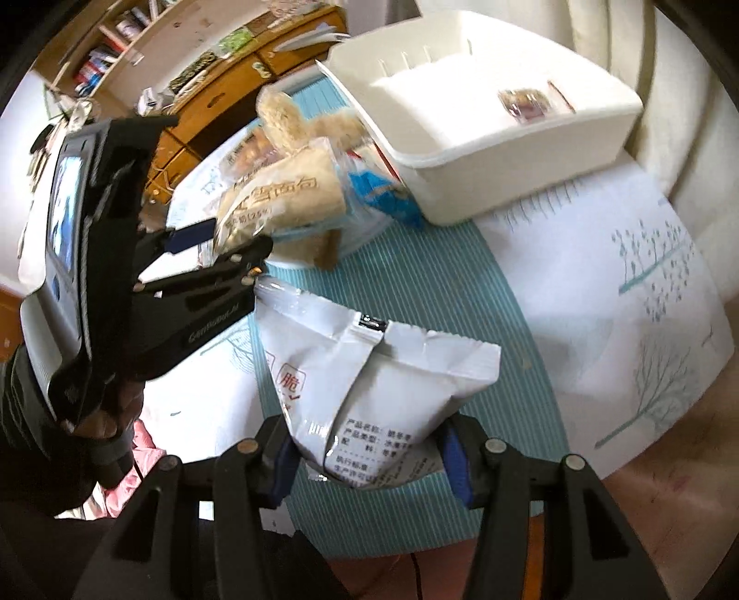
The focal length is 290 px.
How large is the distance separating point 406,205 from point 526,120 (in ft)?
0.587

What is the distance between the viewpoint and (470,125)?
0.236 meters

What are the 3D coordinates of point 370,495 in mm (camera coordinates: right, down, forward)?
(0, 132, 182)

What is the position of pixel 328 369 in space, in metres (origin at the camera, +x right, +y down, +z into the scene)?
(-0.014, 0.016, 0.090)

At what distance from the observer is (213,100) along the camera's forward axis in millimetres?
729

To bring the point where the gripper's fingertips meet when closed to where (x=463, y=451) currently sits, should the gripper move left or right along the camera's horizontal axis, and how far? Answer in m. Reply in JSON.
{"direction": "right", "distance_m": 0.027}

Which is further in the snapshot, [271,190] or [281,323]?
[271,190]

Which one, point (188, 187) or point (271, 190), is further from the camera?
point (188, 187)

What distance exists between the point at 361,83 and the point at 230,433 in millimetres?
477

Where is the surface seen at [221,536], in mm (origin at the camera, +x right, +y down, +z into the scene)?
(-33, 48, 42)

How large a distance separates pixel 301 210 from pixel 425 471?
167 mm

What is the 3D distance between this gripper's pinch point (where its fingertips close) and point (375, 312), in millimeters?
99

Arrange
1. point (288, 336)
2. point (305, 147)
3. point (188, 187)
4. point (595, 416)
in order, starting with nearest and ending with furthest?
point (288, 336), point (595, 416), point (305, 147), point (188, 187)

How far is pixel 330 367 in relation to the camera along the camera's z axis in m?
0.090

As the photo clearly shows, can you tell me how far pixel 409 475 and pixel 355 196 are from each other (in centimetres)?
16.8

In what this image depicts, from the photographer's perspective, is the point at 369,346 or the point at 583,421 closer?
the point at 369,346

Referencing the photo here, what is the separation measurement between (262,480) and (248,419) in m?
0.193

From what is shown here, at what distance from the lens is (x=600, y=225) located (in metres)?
0.169

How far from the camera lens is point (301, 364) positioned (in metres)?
0.095

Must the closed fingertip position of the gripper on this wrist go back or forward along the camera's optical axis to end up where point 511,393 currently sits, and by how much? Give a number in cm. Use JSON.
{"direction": "forward", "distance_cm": 4.0}

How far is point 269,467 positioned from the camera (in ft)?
0.237

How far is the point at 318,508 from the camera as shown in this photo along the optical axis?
0.191 metres

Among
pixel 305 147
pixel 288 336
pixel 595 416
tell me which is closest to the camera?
pixel 288 336

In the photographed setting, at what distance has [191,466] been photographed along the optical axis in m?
0.068

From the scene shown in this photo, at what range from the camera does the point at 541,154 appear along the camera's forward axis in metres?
0.146

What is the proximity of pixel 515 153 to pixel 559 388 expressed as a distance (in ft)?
0.523

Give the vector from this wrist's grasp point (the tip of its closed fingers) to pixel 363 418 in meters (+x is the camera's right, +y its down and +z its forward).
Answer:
(-0.003, -0.006, -0.046)
